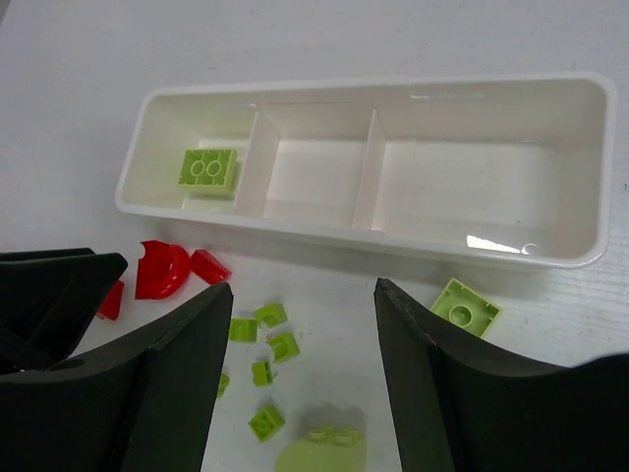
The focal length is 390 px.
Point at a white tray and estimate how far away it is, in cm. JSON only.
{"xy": [486, 167], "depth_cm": 25.0}
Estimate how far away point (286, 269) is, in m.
0.287
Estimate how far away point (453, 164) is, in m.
0.258
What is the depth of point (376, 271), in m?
0.262
